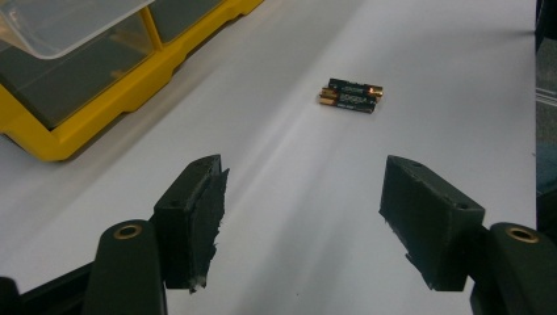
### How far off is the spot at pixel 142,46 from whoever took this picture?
10.1 in.

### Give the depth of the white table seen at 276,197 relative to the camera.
8.4 in.

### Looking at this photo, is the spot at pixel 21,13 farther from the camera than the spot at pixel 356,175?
Nope.

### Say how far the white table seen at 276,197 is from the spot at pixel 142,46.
7.3 in.

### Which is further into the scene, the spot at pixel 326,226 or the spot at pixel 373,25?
The spot at pixel 373,25.

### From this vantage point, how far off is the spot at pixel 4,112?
6.9 in.

